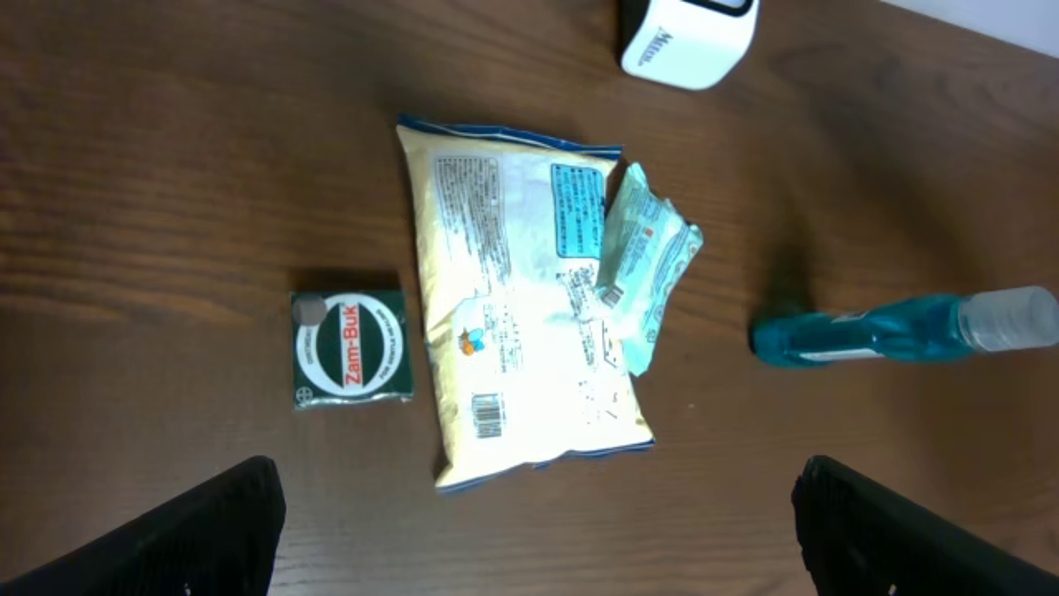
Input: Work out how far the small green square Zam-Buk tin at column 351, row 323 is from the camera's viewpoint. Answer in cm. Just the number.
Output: 29.4
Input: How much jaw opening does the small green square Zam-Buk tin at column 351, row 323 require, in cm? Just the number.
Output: 5.9
